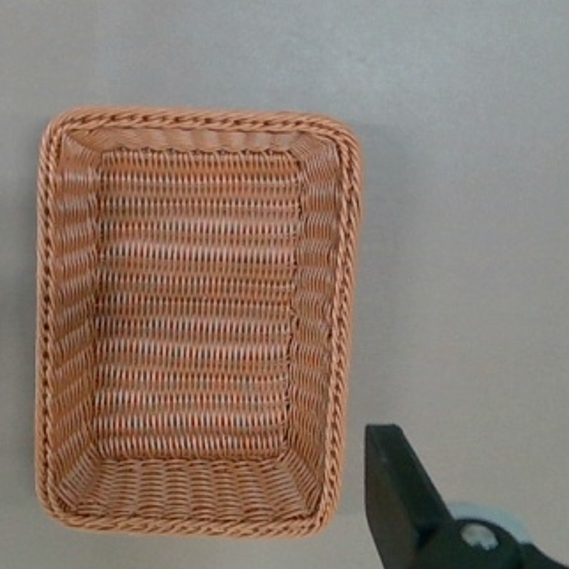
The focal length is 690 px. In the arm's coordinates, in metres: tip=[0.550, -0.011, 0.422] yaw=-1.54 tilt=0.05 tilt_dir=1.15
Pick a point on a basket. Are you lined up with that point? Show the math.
Basket: at (50, 329)
Where the gripper would land: (213, 214)
Error right in the image ≈ -0.128 m
Error up in the image ≈ -0.083 m
Image right, in the arm's axes = (cos(yaw), sin(yaw)) = (cos(-1.54), sin(-1.54)) = (0.031, -1.000)
Image up, in the arm's axes = (-sin(yaw), cos(yaw)) = (1.000, 0.031)
Move = error right · image right + error up · image up = -0.128 · (0.031, -1.000) + (-0.083) · (1.000, 0.031) = (-0.087, 0.125) m
New position = tip + move = (0.550, -0.011) + (-0.087, 0.125) = (0.463, 0.114) m
Distance to move = √((-0.087)² + 0.125²) = 0.152 m
Lined up (within 0.02 m)? 0.152 ≥ 0.02, so no
